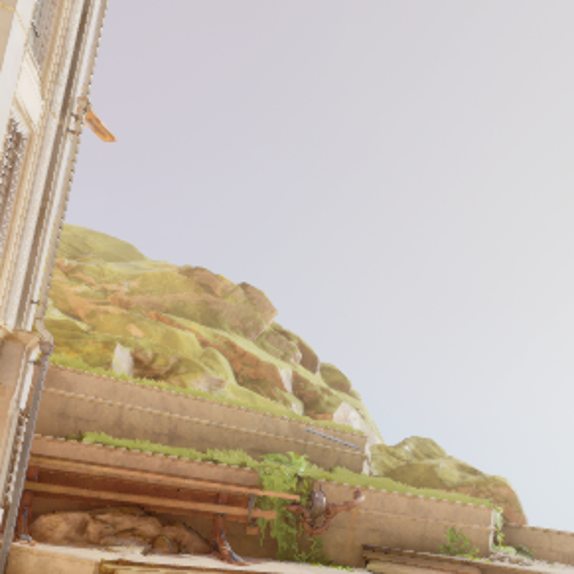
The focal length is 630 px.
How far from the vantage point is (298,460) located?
15.8 m

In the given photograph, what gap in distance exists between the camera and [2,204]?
34.7 feet

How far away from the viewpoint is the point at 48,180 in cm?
1140

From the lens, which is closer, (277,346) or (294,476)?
(294,476)

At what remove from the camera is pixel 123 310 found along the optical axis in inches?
970

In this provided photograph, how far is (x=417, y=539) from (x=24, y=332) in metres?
10.8

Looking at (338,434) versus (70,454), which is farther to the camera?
(338,434)

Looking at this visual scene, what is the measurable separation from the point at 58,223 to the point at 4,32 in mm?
3287

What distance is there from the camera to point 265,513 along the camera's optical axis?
13262mm

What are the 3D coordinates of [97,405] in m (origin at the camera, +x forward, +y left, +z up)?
(13.59, 4.21, -2.70)

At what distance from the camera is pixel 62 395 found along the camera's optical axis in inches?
516

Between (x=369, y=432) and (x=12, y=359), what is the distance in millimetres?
19910

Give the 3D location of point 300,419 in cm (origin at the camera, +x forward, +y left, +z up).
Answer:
(1707, -36, -375)

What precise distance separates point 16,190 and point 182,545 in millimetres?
7459

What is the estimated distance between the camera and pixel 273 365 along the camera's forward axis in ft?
81.9

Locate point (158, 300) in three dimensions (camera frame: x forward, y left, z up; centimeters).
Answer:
(2696, 551, -80)

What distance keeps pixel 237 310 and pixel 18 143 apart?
1843 centimetres

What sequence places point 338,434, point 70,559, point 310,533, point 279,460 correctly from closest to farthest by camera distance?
point 70,559
point 310,533
point 279,460
point 338,434

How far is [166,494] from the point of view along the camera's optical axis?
508 inches

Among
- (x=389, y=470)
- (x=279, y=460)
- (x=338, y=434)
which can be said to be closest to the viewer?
(x=279, y=460)

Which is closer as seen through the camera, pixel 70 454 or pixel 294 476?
pixel 70 454

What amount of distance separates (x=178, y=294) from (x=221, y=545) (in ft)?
53.9

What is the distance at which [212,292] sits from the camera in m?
29.0
